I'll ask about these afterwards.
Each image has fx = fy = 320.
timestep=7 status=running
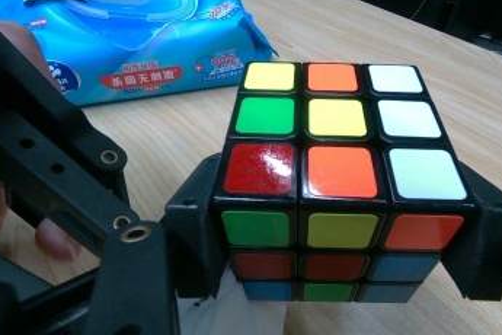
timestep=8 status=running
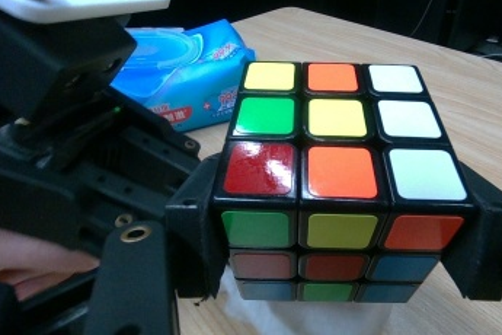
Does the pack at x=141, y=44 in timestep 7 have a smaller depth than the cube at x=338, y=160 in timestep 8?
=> no
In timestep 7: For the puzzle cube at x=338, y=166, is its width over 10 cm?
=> no
